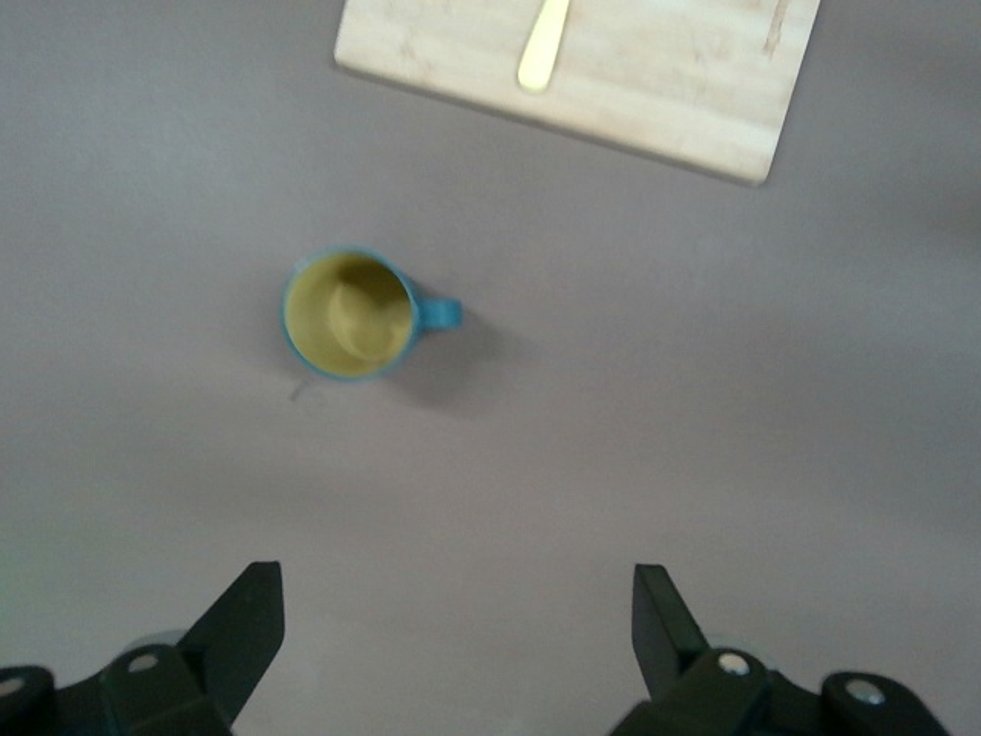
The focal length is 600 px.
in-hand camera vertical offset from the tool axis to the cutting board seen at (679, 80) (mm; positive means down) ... -252
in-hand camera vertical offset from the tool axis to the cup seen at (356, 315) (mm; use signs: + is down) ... -82
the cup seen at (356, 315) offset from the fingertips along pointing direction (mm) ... 300
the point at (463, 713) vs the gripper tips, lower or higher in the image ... lower
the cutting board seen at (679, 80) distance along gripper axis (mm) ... 288
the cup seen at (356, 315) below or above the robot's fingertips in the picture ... above
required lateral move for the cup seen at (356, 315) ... left
